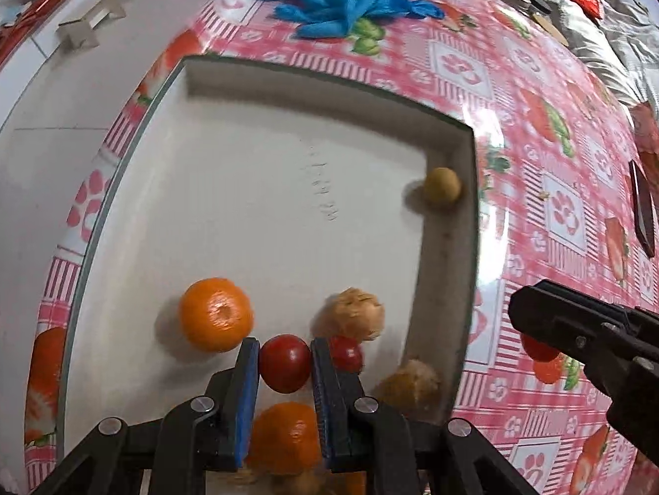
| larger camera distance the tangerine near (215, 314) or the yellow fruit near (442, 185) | the yellow fruit |
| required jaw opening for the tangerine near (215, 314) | 4 cm |
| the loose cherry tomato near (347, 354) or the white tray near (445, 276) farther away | the white tray |
